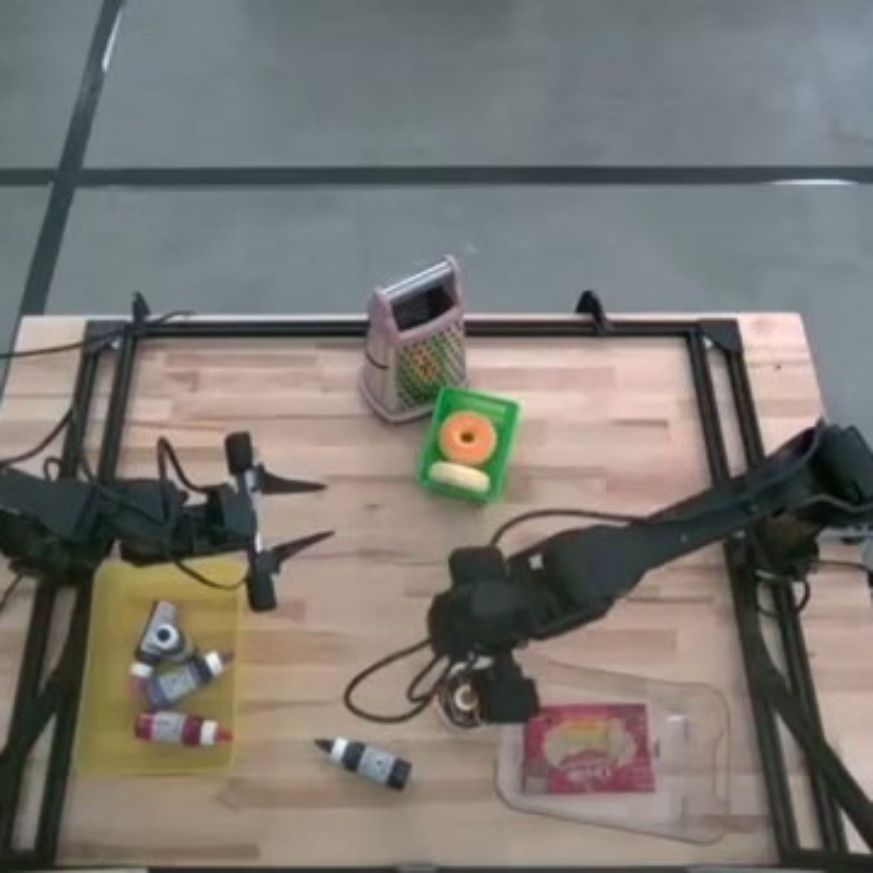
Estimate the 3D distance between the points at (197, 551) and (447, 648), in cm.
26.8
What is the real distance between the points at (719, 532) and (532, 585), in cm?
16.5
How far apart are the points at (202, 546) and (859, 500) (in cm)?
60.5
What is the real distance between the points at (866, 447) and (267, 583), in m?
0.568
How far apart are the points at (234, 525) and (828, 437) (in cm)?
54.7
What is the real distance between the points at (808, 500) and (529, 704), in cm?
33.4
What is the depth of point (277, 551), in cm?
79.7
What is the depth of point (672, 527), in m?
0.658
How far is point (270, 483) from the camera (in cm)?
80.9
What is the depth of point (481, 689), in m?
0.780
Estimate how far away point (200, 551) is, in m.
0.780
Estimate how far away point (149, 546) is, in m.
0.730
